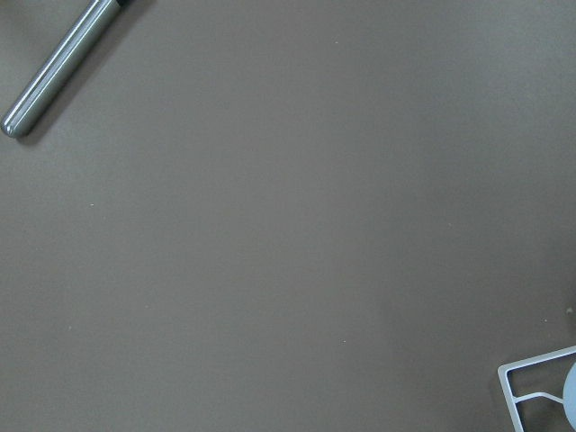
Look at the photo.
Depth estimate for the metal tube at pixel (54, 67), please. 41.6 centimetres
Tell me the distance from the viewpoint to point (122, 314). 39.0 centimetres
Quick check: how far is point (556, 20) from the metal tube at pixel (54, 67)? 51.2 centimetres
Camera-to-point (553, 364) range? 37.1 centimetres
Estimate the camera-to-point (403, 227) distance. 39.6 centimetres
